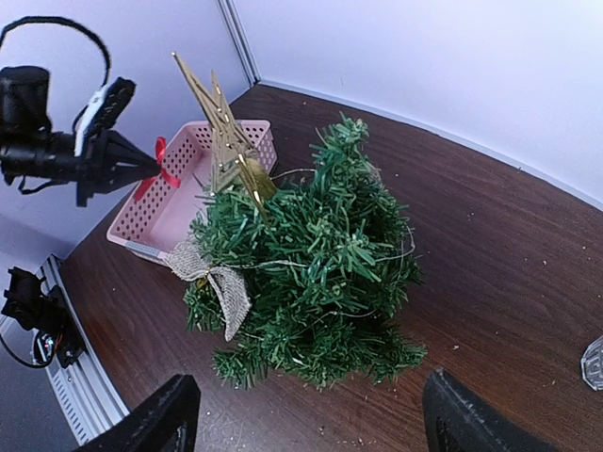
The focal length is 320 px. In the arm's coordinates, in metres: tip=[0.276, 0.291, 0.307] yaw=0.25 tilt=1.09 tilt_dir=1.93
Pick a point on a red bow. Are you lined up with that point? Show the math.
Red bow: at (160, 148)
Where the gripper would land if lowered vertically: (363, 423)
Error right in the picture ~ -0.218 m
Error up in the picture ~ 0.306 m
Picture right, in the arm's axes = (cos(yaw), sin(yaw)) = (cos(0.25), sin(0.25)) = (0.969, 0.247)
Picture up, in the arm's axes = (-sin(yaw), cos(yaw)) = (-0.247, 0.969)
Move = error right * picture right + error up * picture up = -0.218 * (0.969, 0.247) + 0.306 * (-0.247, 0.969) = (-0.287, 0.243) m
Goal = tip + move = (0.276, 0.291) + (-0.287, 0.243) = (-0.011, 0.534) m
Distance to move = sqrt((-0.287)**2 + 0.243**2) = 0.376 m
Lined up (within 0.02 m)? 0.376 >= 0.02, so no
